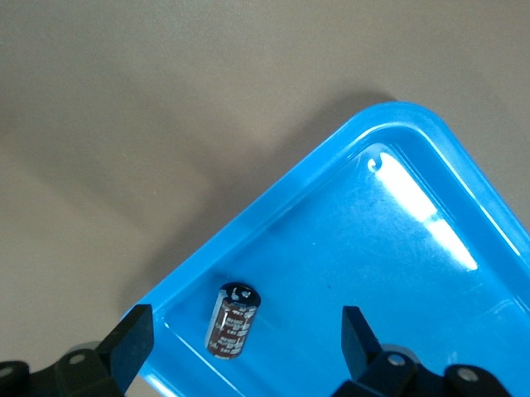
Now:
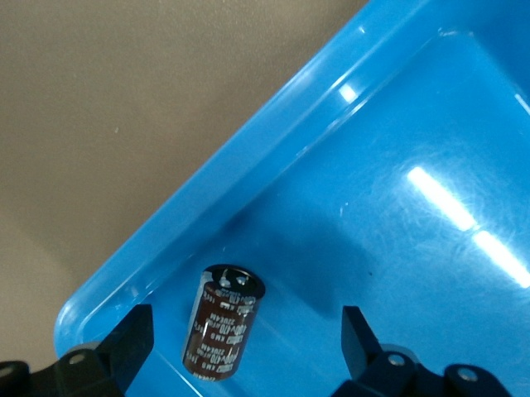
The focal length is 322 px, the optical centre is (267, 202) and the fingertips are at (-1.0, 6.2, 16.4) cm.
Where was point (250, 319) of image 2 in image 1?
[252, 319]
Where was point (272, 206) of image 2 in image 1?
[264, 244]
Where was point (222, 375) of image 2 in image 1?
[233, 355]
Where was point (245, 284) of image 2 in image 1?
[248, 297]
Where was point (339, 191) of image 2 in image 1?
[308, 236]
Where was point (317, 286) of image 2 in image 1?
[294, 295]
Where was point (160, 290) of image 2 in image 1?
[185, 301]
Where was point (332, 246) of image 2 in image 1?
[304, 270]
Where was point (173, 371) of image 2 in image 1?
[195, 355]
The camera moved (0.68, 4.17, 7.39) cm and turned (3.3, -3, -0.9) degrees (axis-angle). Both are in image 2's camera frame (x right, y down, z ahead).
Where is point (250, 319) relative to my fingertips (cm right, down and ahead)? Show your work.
In image 1: (252, 319)
Lens distortion: small
Without the rotation = (252, 319) rotated by (-3.3, 3, 0.9) degrees = (267, 340)
Shift in y = 340 − 319 = 21 px
Pixels from centre = 340 − 202 = 138 px
Depth = (focal length × move down − pixels from centre × move ahead) / shift = (322 × 4.17 − 138 × 7.39) / 21 = (1342.74 − 1019.82) / 21 = 322.92 / 21 = 15.4 cm
Right of the camera = (x − centre x) × depth / focal length = (250 − 267) × 15.4 / 322 = -0.8 cm
Down from the camera = (y − centre y) × depth / focal length = (319 − 202) × 15.4 / 322 = 5.6 cm
Offset = (right, down, depth) − fingertips = (-0.8, 5.6, 15.4) − (-1.0, 6.2, 16.4) = (0.2, -0.6, -1.0) cm
Between the fingers? yes
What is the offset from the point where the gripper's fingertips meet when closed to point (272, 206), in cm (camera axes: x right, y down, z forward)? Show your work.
In image 1: (264, 244)
Lens distortion: small
Without the rotation = (264, 244) rotated by (-3.3, 3, 0.9) degrees = (280, 263)
Shift in y = 263 − 206 = 57 px
Pixels from centre = 263 − 202 = 61 px
Depth = (focal length × move down − pixels from centre × move ahead) / shift = (322 × 4.17 − 61 × 7.39) / 57 = (1342.74 − 450.79) / 57 = 891.95 / 57 = 15.6 cm
Right of the camera = (x − centre x) × depth / focal length = (272 − 267) × 15.6 / 322 = 0.2 cm
Down from the camera = (y − centre y) × depth / focal length = (206 − 202) × 15.6 / 322 = 0.2 cm
Offset = (right, down, depth) − fingertips = (0.2, 0.2, 15.6) − (-1.0, 6.2, 16.4) = (1.2, -6.0, -0.8) cm
Between the fingers? no
